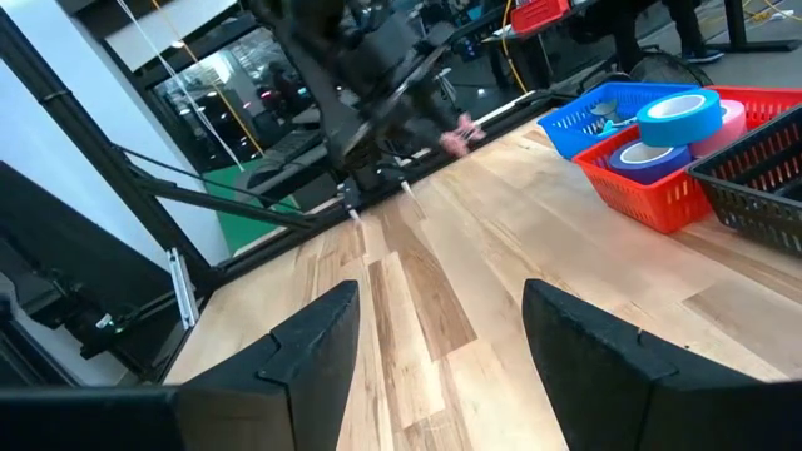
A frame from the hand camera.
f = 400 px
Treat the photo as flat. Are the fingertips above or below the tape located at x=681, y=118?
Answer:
below
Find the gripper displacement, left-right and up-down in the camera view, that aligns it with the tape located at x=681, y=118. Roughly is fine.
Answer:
21 centimetres to the right / 2 centimetres up
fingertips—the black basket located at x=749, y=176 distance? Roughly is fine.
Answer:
~32 centimetres
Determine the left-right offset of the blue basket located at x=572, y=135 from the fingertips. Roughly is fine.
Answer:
18 centimetres to the right
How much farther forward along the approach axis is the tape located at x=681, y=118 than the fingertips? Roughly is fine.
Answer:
~24 centimetres
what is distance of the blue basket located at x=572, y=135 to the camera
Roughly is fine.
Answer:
~48 centimetres
